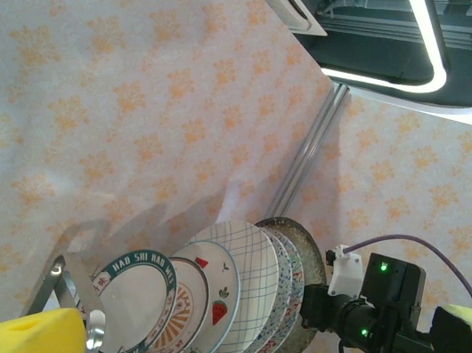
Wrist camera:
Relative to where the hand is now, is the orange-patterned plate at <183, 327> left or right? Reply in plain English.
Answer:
I'd say left.
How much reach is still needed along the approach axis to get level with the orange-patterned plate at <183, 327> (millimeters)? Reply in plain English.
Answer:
297 mm in the pointing direction.
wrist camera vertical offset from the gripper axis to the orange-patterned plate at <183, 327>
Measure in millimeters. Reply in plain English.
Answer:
Target offset 319 mm down.
